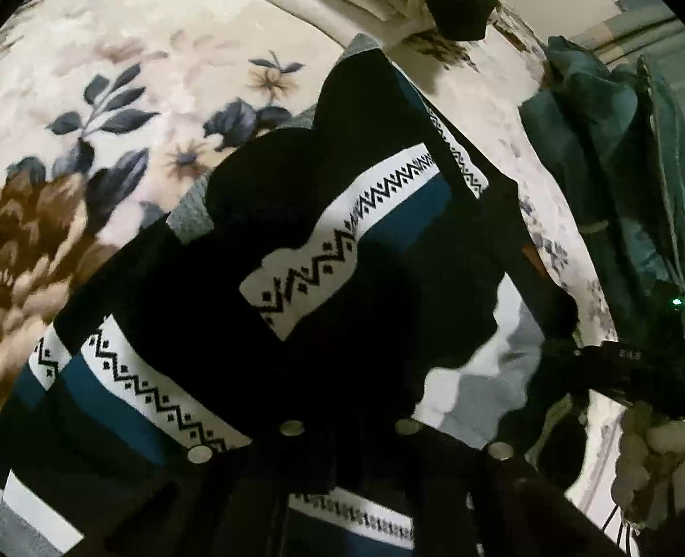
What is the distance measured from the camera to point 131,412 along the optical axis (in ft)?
0.325

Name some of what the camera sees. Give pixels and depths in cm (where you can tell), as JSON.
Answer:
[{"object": "black knitted sweater", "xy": [341, 262], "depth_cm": 14.5}, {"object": "floral blanket", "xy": [97, 81]}]

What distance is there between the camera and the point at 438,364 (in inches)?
6.64

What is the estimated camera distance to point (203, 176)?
13.3 centimetres

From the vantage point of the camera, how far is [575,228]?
38.9 cm

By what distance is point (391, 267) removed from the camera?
0.520 ft

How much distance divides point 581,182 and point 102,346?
56.6cm

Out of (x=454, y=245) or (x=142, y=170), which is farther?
(x=454, y=245)

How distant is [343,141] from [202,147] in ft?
0.256

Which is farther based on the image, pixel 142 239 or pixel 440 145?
pixel 440 145

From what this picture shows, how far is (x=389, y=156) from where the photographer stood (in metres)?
0.163

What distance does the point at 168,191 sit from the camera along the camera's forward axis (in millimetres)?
124

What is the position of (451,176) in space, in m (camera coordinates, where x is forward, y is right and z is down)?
(0.196, 0.079, -0.074)

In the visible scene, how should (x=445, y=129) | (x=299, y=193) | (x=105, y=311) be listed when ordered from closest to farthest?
(x=105, y=311) < (x=299, y=193) < (x=445, y=129)

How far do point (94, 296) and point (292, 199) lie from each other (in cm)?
10.9

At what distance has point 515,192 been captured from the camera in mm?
258

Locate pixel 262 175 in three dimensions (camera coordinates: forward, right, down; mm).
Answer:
(141, -40, -53)

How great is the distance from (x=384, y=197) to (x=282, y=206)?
0.057 meters
